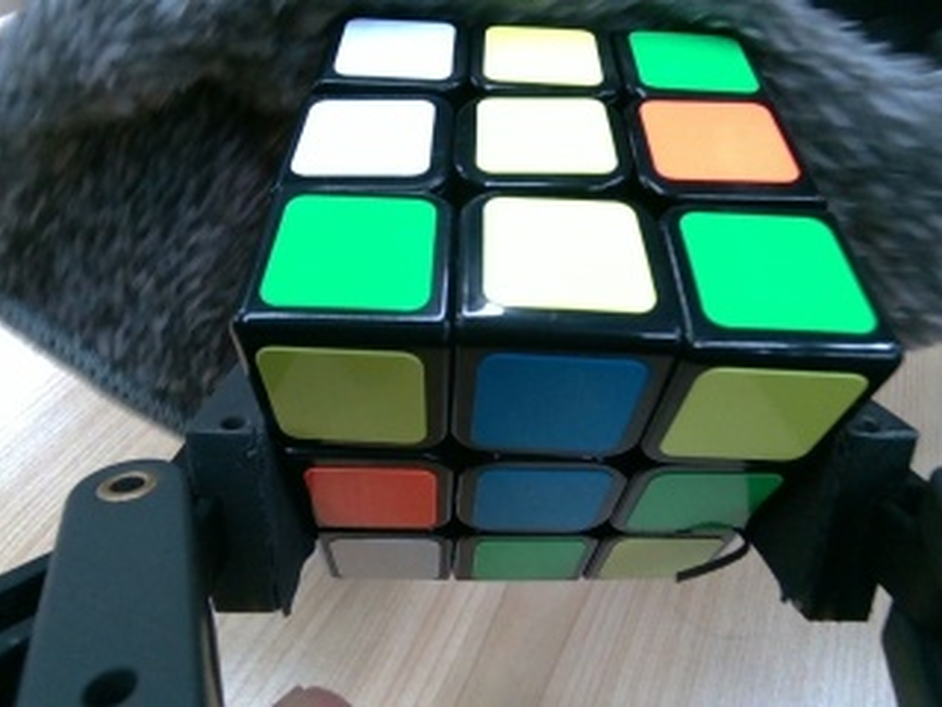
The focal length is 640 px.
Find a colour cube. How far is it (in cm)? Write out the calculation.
Location: (560, 331)
Endpoints: (245, 299), (869, 299)
Apparent size = 869 − 245 = 624 px
Actual size ≈ 6.3 cm
Distance from the camera = focal length × actual size ÷ apparent size = 640 × 6.3 ÷ 624 = 6.5 cm
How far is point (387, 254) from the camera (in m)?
0.07
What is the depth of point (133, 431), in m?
0.21
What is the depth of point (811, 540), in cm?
7.7
